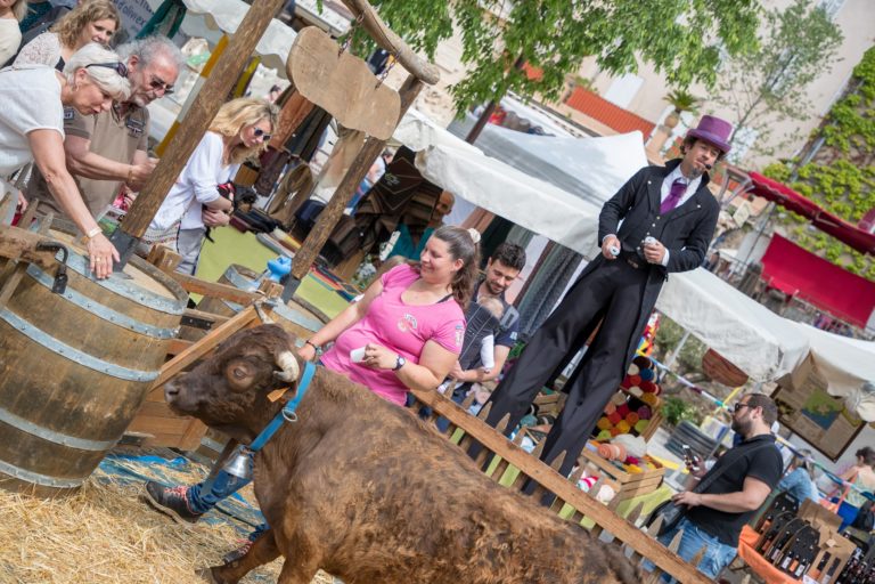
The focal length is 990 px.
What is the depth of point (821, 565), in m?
9.293
